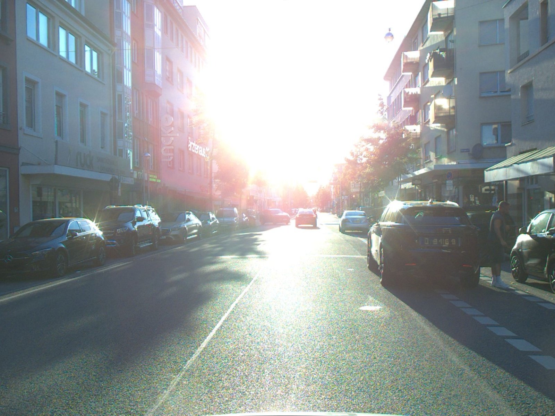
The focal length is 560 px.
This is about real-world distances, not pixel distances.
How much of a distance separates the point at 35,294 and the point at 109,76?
20507 millimetres

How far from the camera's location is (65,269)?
14.4 m

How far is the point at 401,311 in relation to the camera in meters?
8.44

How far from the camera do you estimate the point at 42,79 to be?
22451mm

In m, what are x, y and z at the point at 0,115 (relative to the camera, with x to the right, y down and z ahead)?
(-9.66, -3.08, 19.61)

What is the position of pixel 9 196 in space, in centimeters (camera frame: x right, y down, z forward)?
(-951, -41, 1994)

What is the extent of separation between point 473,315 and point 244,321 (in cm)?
336

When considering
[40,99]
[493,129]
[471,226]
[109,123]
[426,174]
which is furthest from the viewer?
[426,174]

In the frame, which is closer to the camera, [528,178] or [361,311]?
[361,311]

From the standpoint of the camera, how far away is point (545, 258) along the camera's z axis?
1085cm

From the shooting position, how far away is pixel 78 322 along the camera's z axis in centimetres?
792

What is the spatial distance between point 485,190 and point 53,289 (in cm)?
2934

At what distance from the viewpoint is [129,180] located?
1131 inches

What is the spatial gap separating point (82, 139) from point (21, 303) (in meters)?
18.4

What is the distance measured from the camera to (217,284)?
11.3 meters

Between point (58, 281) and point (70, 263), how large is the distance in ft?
4.99

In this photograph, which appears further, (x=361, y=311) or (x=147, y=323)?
(x=361, y=311)

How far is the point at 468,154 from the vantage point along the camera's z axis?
35175 mm

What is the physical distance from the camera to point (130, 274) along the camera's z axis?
14258 millimetres

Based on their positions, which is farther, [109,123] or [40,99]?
[109,123]

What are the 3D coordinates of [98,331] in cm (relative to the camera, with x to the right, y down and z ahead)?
(-231, 152, 726)

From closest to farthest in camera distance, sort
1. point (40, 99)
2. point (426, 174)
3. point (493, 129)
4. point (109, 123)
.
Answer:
point (40, 99), point (109, 123), point (493, 129), point (426, 174)

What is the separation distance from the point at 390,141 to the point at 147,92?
16.1 m
